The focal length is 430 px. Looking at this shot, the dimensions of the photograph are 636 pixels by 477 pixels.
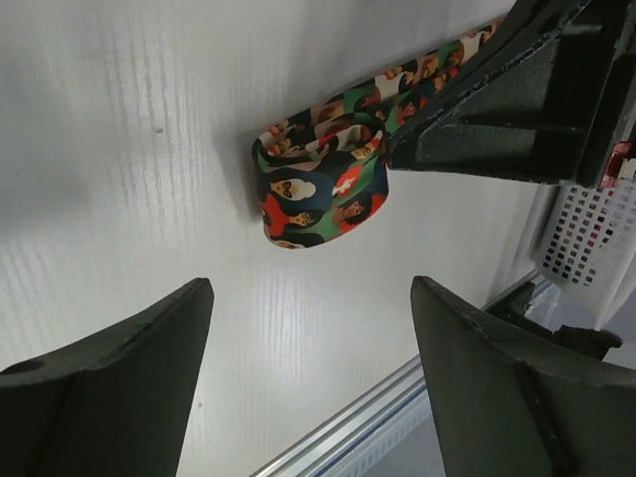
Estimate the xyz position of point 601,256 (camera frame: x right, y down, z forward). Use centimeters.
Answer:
(33.5, 2.1, 50.3)

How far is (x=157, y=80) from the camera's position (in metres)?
0.164

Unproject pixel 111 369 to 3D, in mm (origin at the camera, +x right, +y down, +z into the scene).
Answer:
(-37, 23, 76)

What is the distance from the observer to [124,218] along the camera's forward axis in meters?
0.177

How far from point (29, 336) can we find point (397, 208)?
0.236m

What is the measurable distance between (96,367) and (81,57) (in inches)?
4.65

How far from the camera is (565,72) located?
0.175 metres

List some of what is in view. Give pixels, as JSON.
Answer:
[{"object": "tie", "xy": [322, 193]}]

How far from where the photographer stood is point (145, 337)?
0.300 feet

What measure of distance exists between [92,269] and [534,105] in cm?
20.0

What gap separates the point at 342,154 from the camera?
200mm

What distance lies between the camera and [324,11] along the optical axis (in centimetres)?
20.3

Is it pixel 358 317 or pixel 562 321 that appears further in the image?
pixel 562 321

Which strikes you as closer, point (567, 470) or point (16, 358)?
point (567, 470)

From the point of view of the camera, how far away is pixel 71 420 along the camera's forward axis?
64 millimetres

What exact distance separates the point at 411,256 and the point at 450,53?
0.159m

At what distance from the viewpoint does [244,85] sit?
19.0cm

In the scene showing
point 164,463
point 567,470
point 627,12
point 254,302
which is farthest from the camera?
point 254,302
